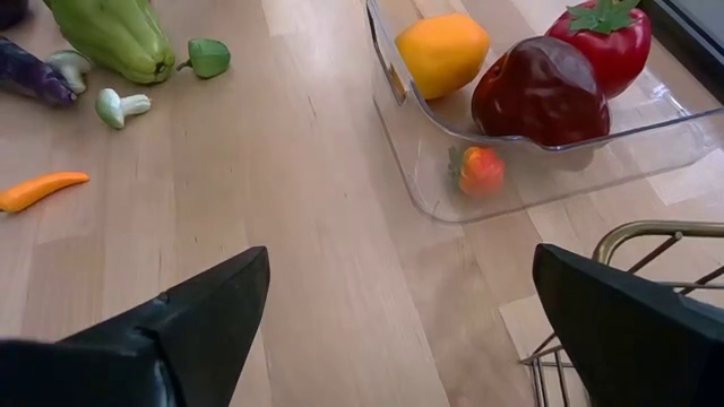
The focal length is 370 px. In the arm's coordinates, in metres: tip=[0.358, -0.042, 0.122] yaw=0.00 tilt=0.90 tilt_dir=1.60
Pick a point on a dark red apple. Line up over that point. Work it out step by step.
Dark red apple: pixel (539, 100)
Going straight down, the gripper lands at: (386, 343)
Offset right in the image ≈ 0.091 m
Offset up in the image ≈ 0.121 m
Image right, in the arm's axes = (cos(yaw), sin(yaw)) = (cos(0.00), sin(0.00)) = (1.000, 0.000)
Image up, in the arm's axes = (-sin(yaw), cos(yaw)) = (0.000, 1.000)
Move = offset right · image right + offset up · image up = 0.091 · (1.000, 0.000) + 0.121 · (0.000, 1.000) = (0.091, 0.121) m
Target = tip + move = (0.358, -0.042) + (0.091, 0.121) = (0.449, 0.079) m
Length of the move = √(0.091² + 0.121²) = 0.151 m
Already lined up (within 0.02 m)? 0.151 ≥ 0.02, so no
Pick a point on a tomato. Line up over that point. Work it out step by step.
Tomato: pixel (604, 27)
Going straight down, the gripper lands at: (386, 343)
Offset right in the image ≈ 0.147 m
Offset up in the image ≈ 0.183 m
Image right, in the arm's axes = (cos(yaw), sin(yaw)) = (cos(0.00), sin(0.00)) = (1.000, 0.000)
Image up, in the arm's axes = (-sin(yaw), cos(yaw)) = (0.000, 1.000)
Move = offset right · image right + offset up · image up = 0.147 · (1.000, 0.000) + 0.183 · (0.000, 1.000) = (0.147, 0.183) m
Target = tip + move = (0.358, -0.042) + (0.147, 0.183) = (0.505, 0.141) m
Length of the move = √(0.147² + 0.183²) = 0.235 m
Already lined up (within 0.02 m)? 0.235 ≥ 0.02, so no
